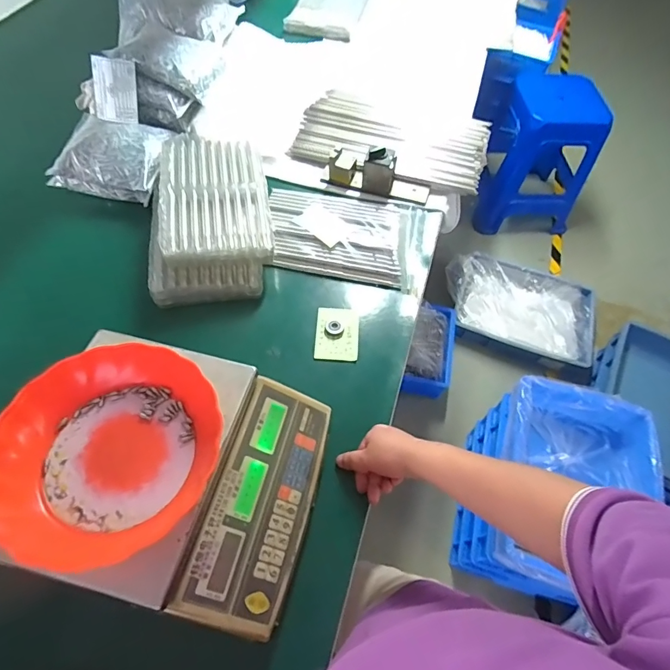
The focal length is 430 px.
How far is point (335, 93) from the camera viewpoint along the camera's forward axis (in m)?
1.065

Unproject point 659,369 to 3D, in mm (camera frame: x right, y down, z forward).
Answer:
(1081, 115, 1431)

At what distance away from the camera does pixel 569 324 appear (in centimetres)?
148.1

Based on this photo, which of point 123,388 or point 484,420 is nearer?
point 123,388

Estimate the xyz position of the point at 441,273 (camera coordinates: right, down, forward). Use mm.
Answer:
(386, -222, 1559)

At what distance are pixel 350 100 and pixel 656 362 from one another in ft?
4.220

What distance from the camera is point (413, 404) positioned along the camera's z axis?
135.3 cm

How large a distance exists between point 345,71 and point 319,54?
8.4 cm

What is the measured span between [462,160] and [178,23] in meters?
0.666

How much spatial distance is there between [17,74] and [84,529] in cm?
94.5

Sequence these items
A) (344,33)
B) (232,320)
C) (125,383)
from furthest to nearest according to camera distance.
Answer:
1. (344,33)
2. (232,320)
3. (125,383)

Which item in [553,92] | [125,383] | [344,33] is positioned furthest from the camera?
[553,92]

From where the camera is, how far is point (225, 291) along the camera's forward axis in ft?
2.193

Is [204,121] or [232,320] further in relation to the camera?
[204,121]

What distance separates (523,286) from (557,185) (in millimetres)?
791

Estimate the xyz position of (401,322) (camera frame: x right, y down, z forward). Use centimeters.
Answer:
(10.4, -2.0, 67.8)

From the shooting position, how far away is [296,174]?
2.842ft

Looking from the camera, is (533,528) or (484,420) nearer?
(533,528)

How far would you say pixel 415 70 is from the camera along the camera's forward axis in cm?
113.9

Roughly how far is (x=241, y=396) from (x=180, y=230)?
315mm

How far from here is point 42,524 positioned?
1.262 feet

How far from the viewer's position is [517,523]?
1.238 ft

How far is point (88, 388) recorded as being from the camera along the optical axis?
45.6 cm
